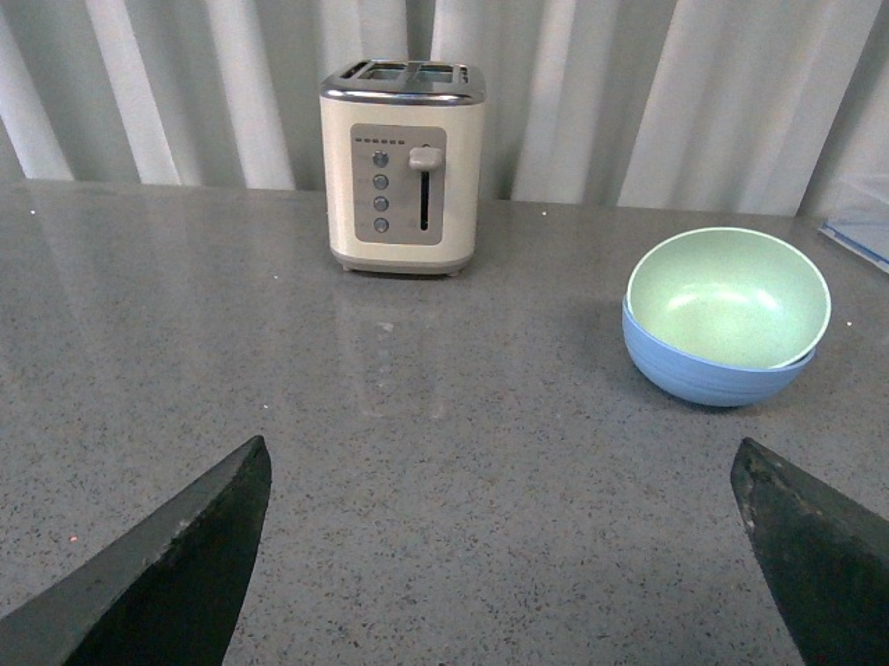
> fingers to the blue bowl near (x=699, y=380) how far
About 12 inches.
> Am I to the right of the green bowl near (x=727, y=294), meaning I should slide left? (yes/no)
No.
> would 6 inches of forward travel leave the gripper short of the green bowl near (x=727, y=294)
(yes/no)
Yes.
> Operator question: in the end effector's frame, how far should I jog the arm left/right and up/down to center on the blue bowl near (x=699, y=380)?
Right 6 inches, down 5 inches.
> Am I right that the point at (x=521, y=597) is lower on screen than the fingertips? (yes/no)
Yes.
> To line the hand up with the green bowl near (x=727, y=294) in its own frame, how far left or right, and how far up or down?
Right 9 inches, down 5 inches.
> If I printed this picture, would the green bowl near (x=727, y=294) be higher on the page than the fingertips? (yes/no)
Yes.
